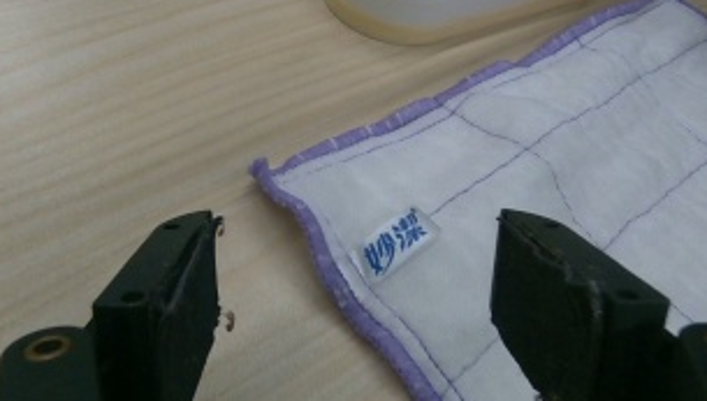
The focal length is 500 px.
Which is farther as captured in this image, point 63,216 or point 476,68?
point 476,68

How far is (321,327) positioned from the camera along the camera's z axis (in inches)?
5.63

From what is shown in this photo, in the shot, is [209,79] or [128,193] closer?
[128,193]

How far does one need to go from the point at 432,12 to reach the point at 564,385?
17.1 centimetres

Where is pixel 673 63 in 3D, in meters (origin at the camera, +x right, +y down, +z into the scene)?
(0.159, -0.068, 0.263)

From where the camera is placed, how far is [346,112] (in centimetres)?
19.3

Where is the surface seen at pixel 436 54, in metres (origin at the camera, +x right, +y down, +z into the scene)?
(0.036, -0.064, 0.226)

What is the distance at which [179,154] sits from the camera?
0.165 meters

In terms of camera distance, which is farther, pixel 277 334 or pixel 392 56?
pixel 392 56

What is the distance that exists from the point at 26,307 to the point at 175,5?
0.135 metres

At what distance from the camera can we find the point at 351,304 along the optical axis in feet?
0.484

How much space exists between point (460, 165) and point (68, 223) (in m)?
0.133

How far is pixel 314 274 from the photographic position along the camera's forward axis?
0.499 ft

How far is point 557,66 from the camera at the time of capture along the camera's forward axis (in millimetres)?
238

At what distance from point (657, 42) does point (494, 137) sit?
0.134m

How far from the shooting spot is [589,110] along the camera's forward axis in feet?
0.739

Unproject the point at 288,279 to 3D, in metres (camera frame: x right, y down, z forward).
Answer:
(-0.020, 0.024, 0.149)

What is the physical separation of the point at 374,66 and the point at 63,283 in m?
0.143

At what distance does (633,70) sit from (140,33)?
0.739 ft

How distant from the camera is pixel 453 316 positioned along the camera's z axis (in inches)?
6.08

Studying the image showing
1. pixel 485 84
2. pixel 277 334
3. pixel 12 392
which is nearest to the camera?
pixel 12 392

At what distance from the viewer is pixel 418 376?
14.1 cm

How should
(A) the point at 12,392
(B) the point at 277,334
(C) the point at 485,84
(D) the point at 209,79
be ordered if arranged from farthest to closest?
1. (C) the point at 485,84
2. (D) the point at 209,79
3. (B) the point at 277,334
4. (A) the point at 12,392
